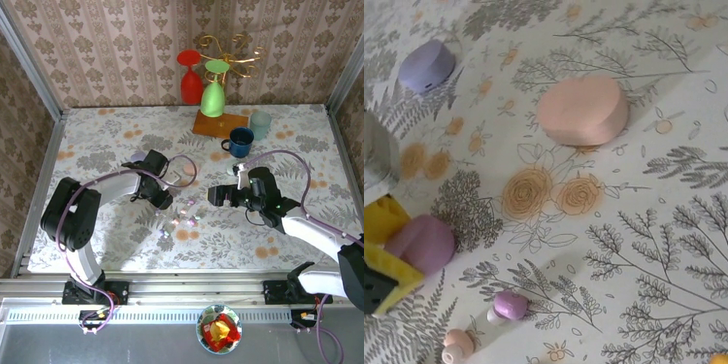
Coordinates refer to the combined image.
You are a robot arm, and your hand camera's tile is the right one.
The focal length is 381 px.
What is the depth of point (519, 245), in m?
0.255
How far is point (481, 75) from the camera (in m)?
0.347
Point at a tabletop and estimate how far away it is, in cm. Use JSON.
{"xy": [666, 244], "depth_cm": 20.1}
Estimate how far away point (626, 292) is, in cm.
20.4
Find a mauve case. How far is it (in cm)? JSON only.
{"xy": [428, 244], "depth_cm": 26.9}
